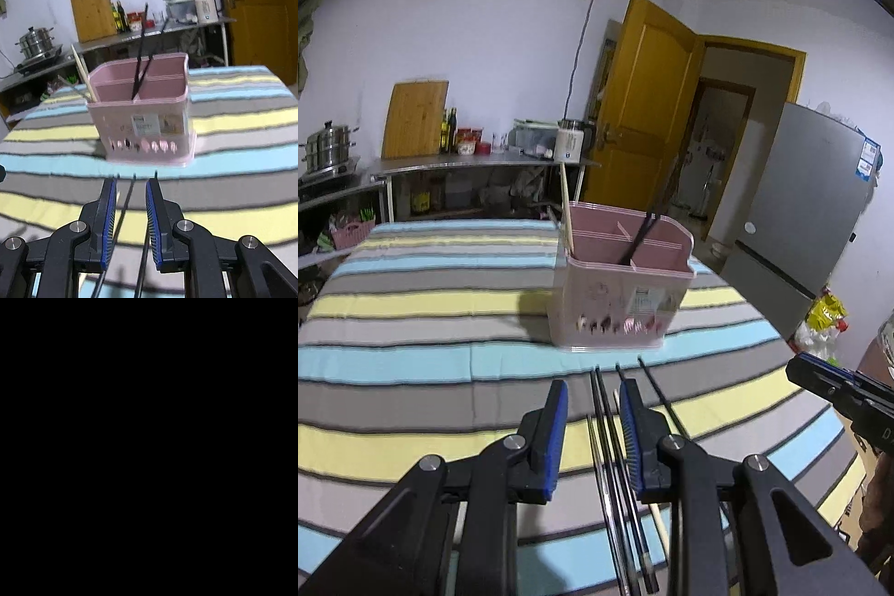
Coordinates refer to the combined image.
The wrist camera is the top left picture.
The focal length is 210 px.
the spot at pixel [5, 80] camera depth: 128 cm.
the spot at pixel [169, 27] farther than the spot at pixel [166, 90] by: 99 cm.
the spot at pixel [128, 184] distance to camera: 31 cm.
